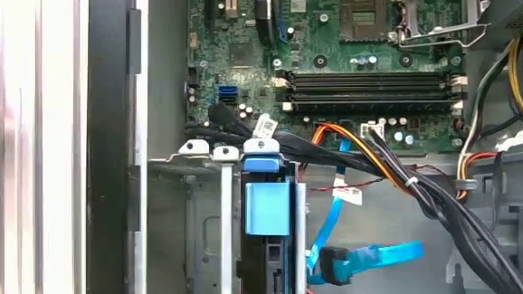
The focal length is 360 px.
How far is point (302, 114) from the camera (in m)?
0.314
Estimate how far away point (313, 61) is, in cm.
32.0
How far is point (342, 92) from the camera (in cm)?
31.3
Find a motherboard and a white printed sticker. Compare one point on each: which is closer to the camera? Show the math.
Motherboard: at (291, 43), depth ≈ 32.1 cm
White printed sticker: at (342, 188), depth ≈ 28.3 cm
Comparison: 28.3 < 32.1
Closer: white printed sticker
